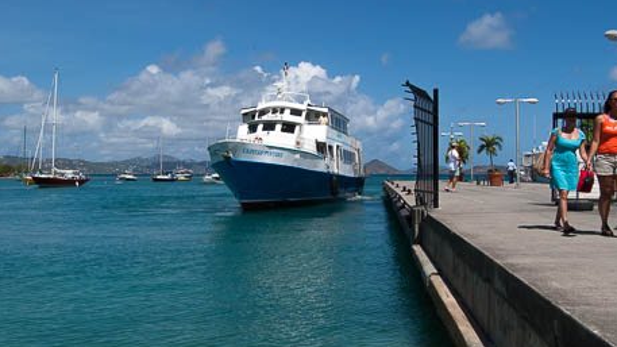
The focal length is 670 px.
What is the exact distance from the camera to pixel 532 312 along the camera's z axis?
4.75 m

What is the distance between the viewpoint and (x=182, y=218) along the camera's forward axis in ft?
127

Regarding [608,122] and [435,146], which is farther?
[435,146]

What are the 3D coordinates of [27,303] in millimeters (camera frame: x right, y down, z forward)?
(-5630, 2595, 13725)

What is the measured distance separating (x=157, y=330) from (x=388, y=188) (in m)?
40.1

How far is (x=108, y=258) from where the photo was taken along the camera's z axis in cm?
2083

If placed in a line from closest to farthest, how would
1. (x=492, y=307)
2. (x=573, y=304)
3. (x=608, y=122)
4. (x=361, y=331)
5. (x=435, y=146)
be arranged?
(x=573, y=304), (x=492, y=307), (x=608, y=122), (x=361, y=331), (x=435, y=146)

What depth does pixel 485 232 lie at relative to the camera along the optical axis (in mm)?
9597

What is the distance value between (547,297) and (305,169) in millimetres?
34967

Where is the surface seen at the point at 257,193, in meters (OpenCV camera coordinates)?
(-2.87, 1.13, 37.84)

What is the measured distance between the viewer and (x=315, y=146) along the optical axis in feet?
137

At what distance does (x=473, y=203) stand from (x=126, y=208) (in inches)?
1483

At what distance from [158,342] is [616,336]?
24.8 ft

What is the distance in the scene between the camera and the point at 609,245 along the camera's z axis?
25.3 ft

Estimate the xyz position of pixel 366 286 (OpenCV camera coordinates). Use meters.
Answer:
(1.23, 2.39, 14.29)

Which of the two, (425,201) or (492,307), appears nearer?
(492,307)

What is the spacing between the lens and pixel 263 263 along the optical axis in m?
18.3

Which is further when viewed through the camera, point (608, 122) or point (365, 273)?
point (365, 273)

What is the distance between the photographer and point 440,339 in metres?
9.66

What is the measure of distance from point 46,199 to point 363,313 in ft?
214

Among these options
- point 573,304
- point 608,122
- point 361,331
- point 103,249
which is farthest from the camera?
point 103,249

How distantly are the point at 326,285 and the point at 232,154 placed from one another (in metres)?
21.5

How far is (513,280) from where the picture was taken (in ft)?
17.6
